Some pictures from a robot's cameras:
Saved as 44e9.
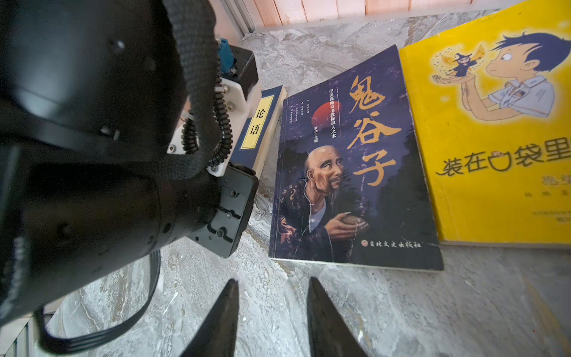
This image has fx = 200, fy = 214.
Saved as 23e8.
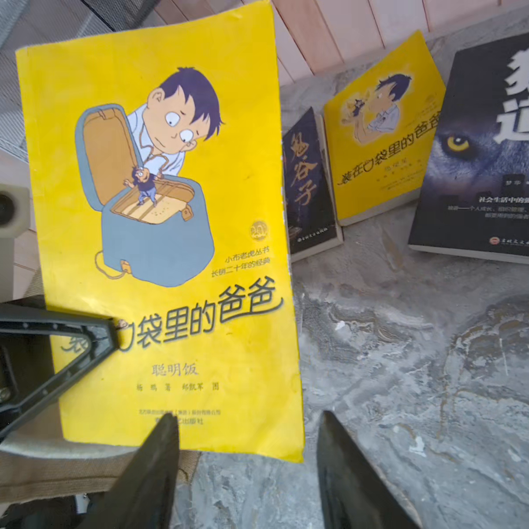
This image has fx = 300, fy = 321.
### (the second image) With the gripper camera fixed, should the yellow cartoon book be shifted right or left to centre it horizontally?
right

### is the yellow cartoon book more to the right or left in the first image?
right

